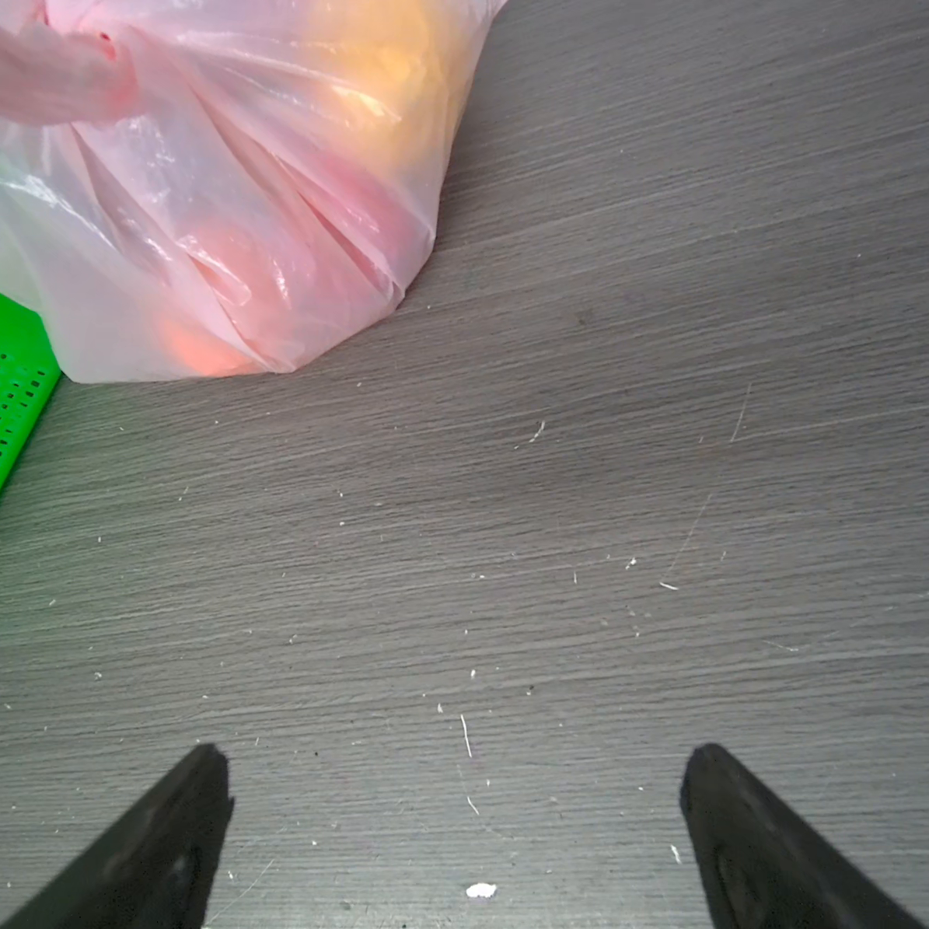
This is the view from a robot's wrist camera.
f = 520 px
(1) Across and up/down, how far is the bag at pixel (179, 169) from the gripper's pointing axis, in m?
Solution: Left 0.110 meters, up 0.094 meters.
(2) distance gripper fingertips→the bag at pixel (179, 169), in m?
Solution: About 0.214 meters.
